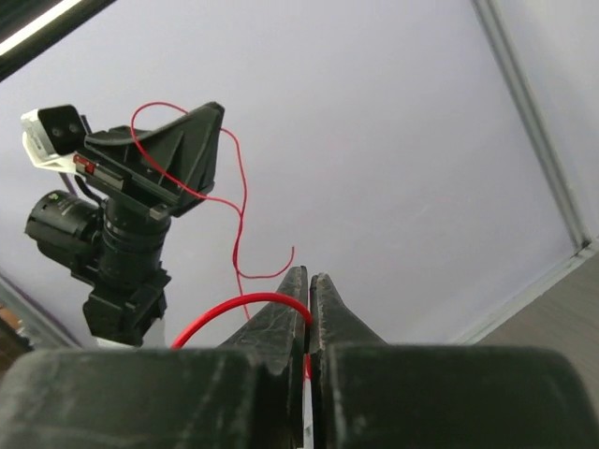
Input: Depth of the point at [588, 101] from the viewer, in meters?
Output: Roughly 0.698 meters from the viewpoint.
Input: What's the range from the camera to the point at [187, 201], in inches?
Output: About 13.9 inches.
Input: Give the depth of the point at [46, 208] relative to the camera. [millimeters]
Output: I'd estimate 398 millimeters.
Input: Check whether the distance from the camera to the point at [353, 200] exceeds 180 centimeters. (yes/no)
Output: No
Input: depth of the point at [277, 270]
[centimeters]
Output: It's 83.8 centimeters away.
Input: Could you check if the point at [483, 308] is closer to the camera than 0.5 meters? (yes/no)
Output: No
